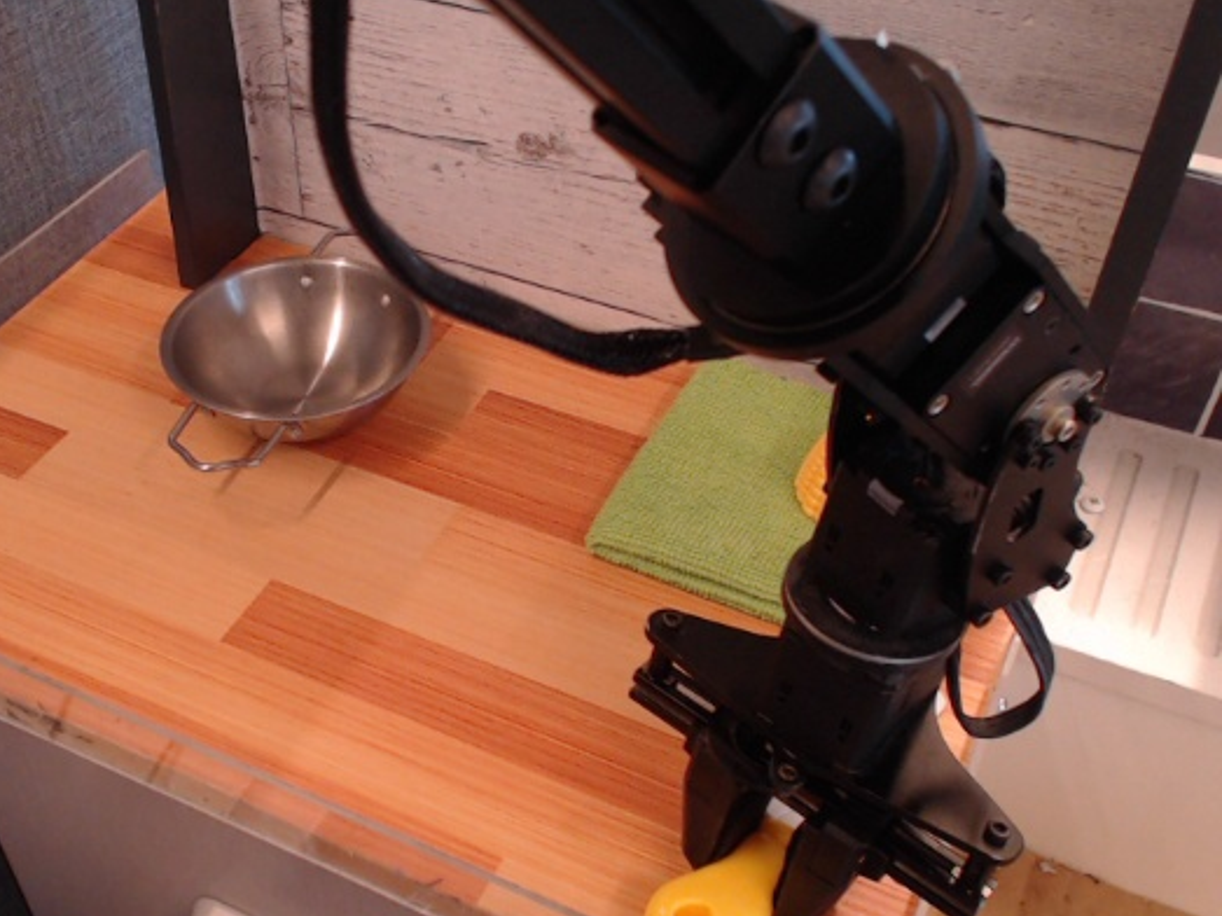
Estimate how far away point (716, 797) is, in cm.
36.3
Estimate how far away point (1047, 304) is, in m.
0.235
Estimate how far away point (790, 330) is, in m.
0.208
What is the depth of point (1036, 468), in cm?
26.3
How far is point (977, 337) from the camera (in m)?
0.237
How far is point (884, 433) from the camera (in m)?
0.309
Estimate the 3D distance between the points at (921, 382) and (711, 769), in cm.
14.6
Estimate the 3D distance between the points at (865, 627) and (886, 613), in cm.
0.8
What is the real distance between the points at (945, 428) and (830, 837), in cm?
13.2
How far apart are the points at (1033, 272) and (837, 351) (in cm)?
4.5
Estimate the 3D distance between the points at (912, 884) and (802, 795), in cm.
3.3
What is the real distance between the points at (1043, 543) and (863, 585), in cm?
3.6
